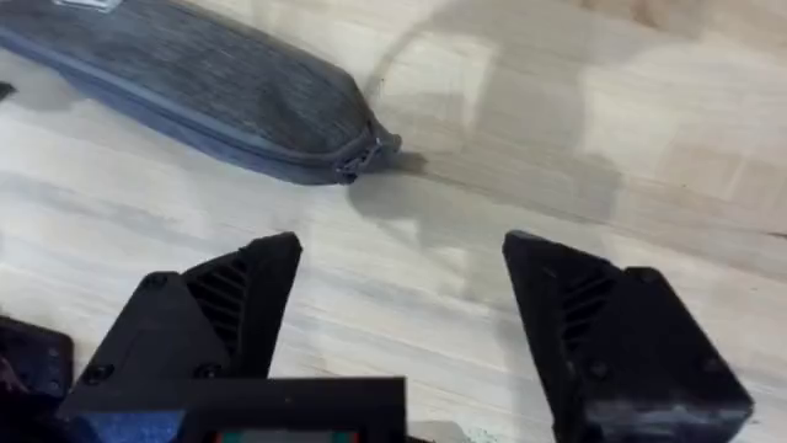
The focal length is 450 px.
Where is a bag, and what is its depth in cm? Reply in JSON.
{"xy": [225, 87], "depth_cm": 25.2}
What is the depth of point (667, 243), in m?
0.331
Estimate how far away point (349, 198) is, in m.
0.347
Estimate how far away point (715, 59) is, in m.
0.286
